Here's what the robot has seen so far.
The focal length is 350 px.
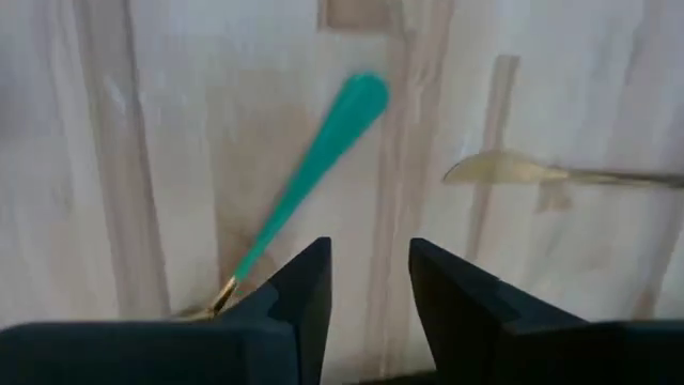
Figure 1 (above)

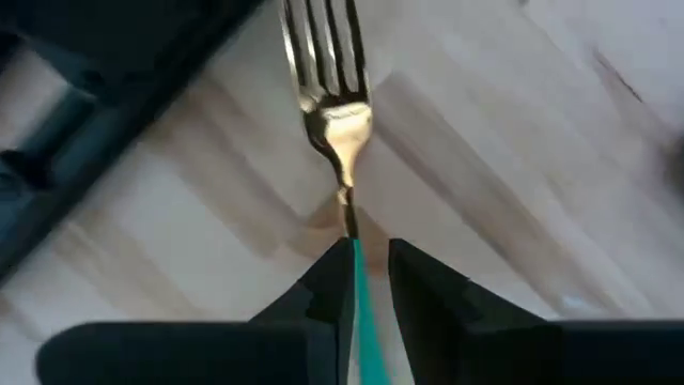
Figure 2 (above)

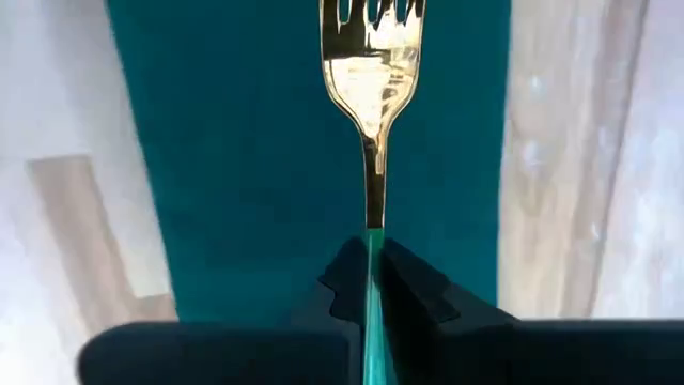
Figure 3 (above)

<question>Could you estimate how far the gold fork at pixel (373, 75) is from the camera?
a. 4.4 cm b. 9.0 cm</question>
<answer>b</answer>
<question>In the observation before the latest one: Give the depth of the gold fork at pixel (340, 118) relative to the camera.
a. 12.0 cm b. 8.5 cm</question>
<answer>a</answer>
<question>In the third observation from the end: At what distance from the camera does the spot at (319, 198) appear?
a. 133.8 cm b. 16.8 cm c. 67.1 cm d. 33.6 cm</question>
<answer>b</answer>
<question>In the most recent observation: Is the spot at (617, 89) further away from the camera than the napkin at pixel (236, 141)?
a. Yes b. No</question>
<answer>a</answer>
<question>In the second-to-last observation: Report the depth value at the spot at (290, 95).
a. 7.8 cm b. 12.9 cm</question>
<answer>b</answer>
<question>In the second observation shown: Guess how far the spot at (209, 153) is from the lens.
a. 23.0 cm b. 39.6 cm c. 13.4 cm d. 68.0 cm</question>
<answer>c</answer>
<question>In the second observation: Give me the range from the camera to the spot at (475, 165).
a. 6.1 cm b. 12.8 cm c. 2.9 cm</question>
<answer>b</answer>
